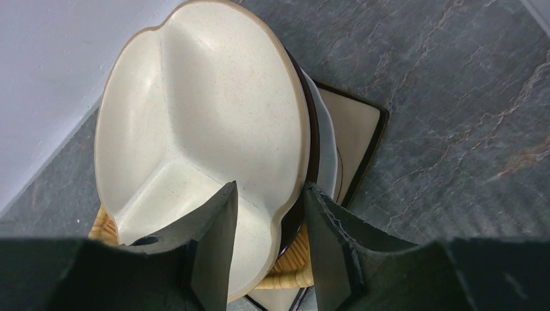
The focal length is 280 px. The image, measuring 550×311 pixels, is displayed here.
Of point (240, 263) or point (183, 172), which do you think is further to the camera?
point (183, 172)

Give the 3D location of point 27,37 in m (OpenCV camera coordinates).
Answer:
(-0.313, -0.152, 0.354)

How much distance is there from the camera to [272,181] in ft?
0.521

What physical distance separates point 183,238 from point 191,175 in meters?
0.127

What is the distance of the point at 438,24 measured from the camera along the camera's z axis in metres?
0.208

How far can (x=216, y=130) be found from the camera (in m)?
0.195

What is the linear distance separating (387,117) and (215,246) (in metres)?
0.168

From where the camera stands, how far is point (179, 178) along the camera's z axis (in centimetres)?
20.6

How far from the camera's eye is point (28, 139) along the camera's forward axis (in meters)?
0.531

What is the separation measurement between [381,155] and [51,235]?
64.6cm

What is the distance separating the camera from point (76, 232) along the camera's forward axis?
1.646ft

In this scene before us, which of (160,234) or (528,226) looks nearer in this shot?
(160,234)

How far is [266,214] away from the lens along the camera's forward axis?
0.517ft

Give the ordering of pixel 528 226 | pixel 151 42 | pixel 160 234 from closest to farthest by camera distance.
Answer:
1. pixel 160 234
2. pixel 528 226
3. pixel 151 42

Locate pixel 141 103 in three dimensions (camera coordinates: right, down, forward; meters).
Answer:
(-0.111, -0.045, 0.236)

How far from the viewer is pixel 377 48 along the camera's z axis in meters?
0.231
